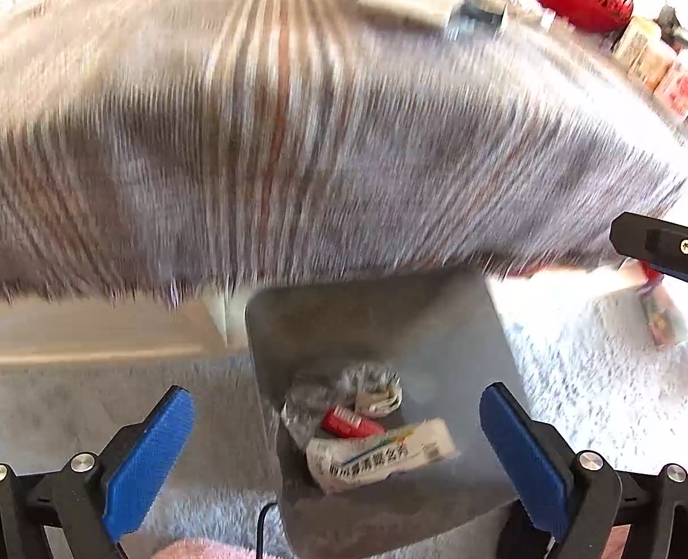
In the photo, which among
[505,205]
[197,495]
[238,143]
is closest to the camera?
[238,143]

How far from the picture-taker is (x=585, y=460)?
6.0 cm

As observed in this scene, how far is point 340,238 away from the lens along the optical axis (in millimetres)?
208

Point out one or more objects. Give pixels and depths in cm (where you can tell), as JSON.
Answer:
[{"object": "white printed wrapper", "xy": [382, 456]}, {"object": "grey bin", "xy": [459, 321], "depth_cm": 26.0}, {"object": "red scrap", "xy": [347, 424]}]

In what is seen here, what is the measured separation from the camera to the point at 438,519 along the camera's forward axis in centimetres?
18.6

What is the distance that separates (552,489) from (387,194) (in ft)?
0.50

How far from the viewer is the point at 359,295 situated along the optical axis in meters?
0.26

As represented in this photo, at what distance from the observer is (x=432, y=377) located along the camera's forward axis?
237mm

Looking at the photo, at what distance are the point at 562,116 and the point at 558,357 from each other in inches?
19.84

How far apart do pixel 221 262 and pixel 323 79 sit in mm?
125

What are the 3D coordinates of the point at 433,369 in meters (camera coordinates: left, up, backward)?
(-0.063, -0.063, -0.239)

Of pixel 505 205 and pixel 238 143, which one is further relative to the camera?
pixel 505 205

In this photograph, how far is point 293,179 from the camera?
156mm

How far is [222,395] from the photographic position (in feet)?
1.35

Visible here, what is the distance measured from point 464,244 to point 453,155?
0.10m

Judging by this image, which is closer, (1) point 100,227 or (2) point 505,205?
(1) point 100,227

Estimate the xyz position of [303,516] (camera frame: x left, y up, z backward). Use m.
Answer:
(0.024, -0.143, -0.178)

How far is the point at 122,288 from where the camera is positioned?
0.646 ft
